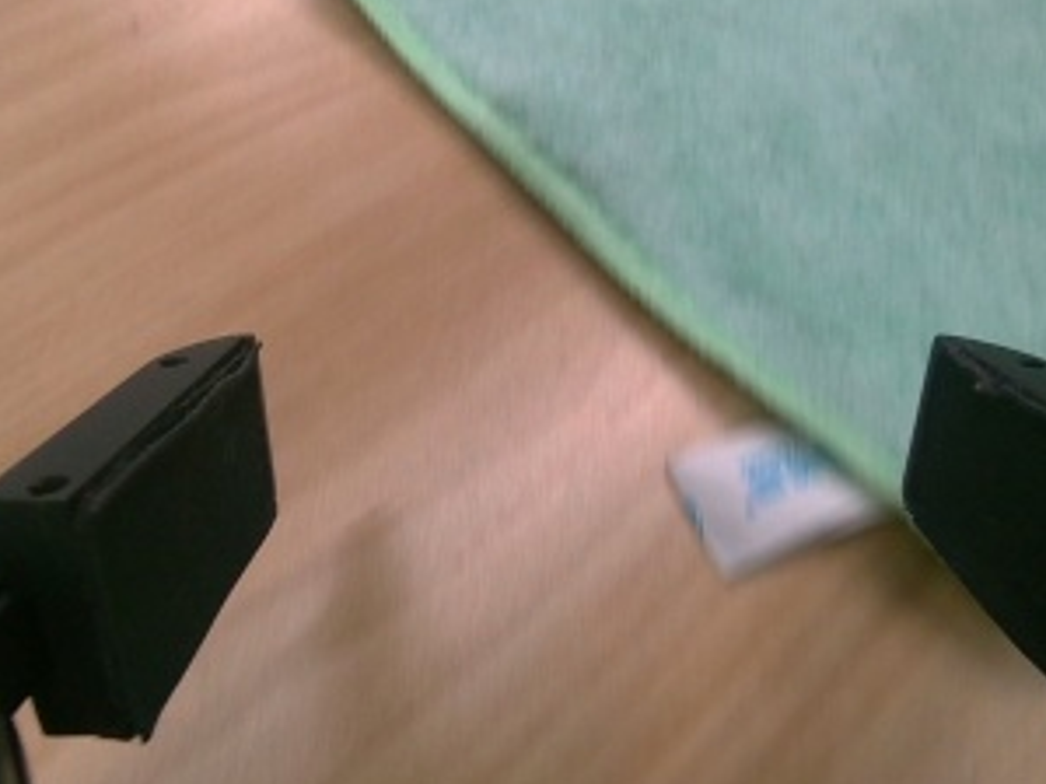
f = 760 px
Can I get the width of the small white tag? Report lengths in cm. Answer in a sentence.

The span of the small white tag from edge to edge is 2.6 cm.

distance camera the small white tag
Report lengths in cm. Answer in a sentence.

The distance from the camera to the small white tag is 12.7 cm.

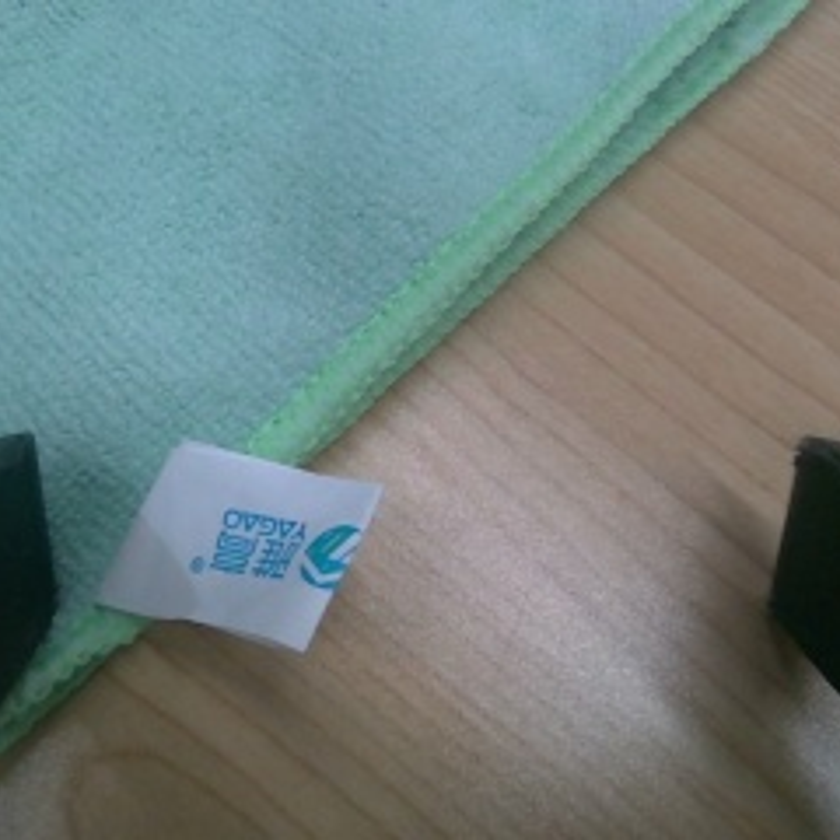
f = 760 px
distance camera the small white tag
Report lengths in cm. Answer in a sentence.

The distance from the camera to the small white tag is 9.2 cm.

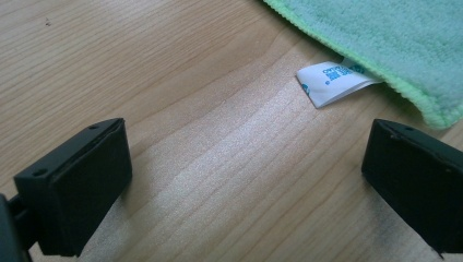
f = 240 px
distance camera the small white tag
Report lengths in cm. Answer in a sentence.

The distance from the camera to the small white tag is 10.8 cm.

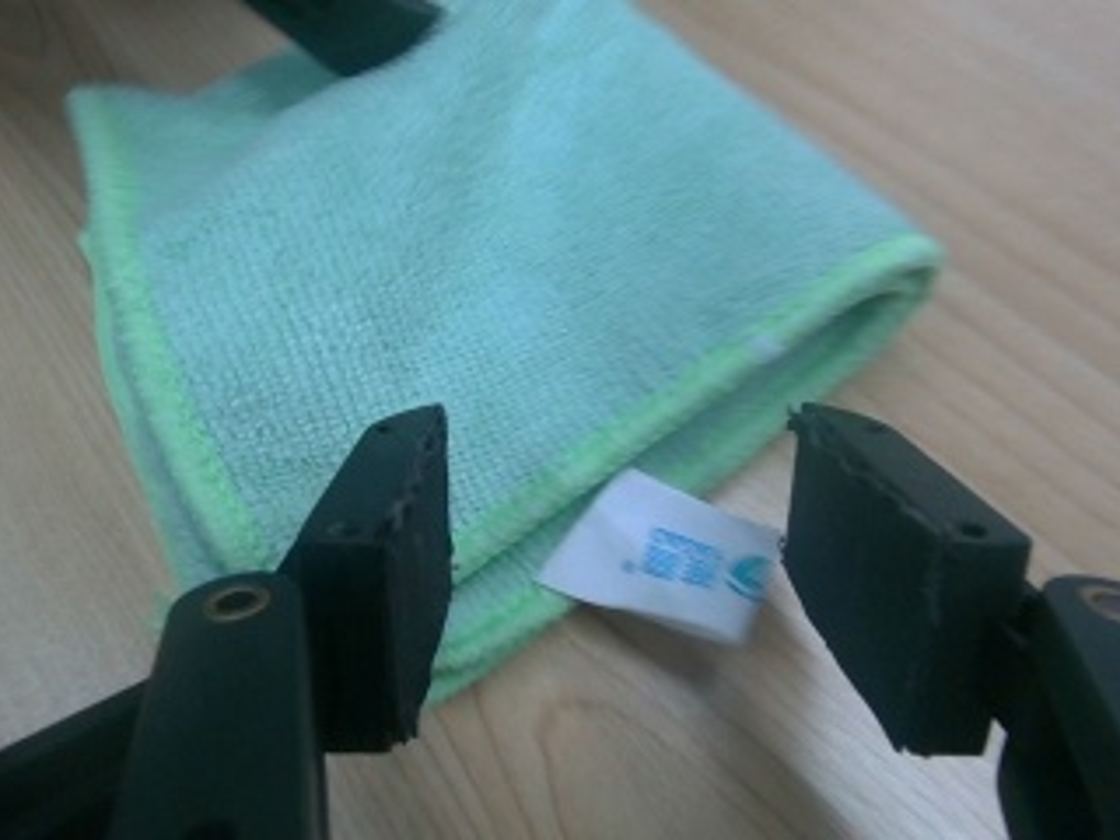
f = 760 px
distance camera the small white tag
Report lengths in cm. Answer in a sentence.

The distance from the camera to the small white tag is 11.4 cm.

